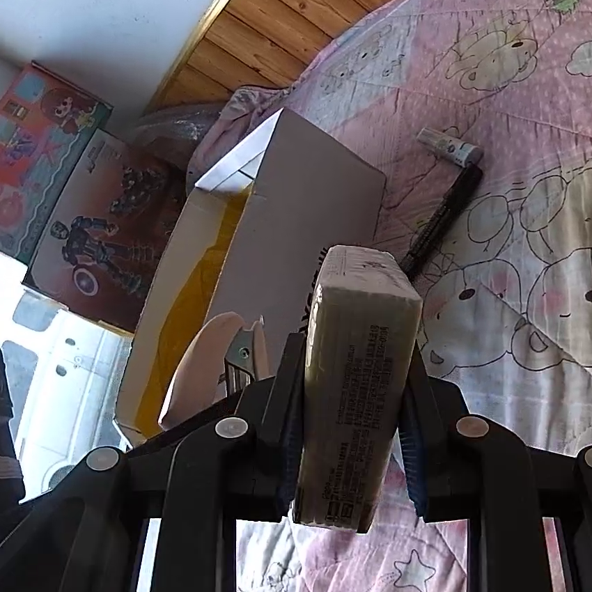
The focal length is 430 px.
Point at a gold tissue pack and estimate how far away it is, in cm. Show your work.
Position in the image: (357, 362)
Endpoints: (304, 381), (401, 396)
Size in pixels = sqrt((401 - 304)**2 + (396 - 381)**2) = 98 px
Physical size ~ 2.3 cm
Distance from the camera = focal length * physical size / size in pixels = 430 * 2.3 / 98 = 10.1 cm
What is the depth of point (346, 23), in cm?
69.0
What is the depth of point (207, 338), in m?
0.17
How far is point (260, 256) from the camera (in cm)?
29.8
